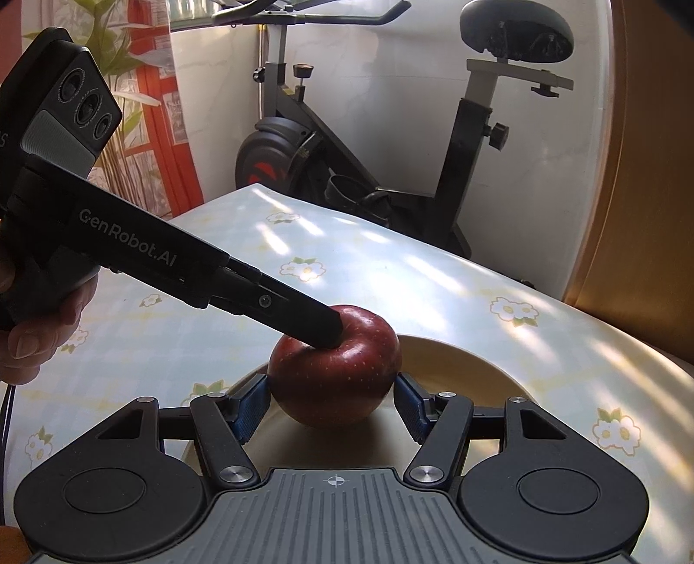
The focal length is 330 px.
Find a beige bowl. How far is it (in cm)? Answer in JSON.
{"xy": [379, 441], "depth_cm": 16.9}
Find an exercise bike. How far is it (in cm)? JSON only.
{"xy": [292, 153], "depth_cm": 84.8}
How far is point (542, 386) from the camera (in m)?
0.186
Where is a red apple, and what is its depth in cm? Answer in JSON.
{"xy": [319, 386], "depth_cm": 12.2}
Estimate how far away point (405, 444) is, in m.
0.166
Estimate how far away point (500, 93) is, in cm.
63.6
